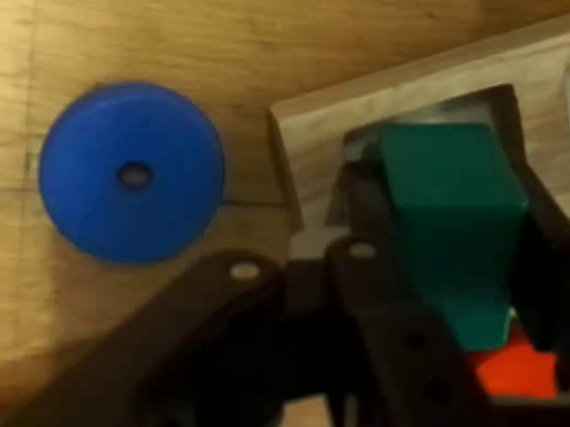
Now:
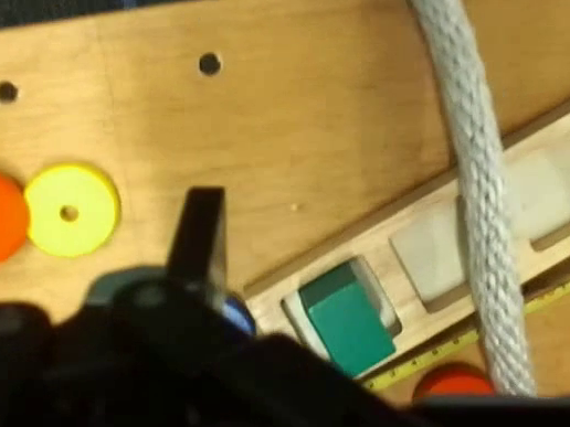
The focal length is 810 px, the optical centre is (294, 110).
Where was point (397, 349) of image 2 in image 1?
hidden
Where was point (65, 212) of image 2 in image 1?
out of view
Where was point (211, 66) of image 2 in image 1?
out of view
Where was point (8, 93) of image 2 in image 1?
out of view
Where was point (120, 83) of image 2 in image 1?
out of view
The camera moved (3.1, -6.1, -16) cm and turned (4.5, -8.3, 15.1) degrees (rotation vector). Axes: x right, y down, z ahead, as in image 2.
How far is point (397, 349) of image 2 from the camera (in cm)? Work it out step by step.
Match in image 1: hidden, so can't triangulate
Depth: about 32.8 cm
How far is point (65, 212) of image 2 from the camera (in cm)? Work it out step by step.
Match in image 1: out of view, so can't triangulate
Depth: about 31.5 cm
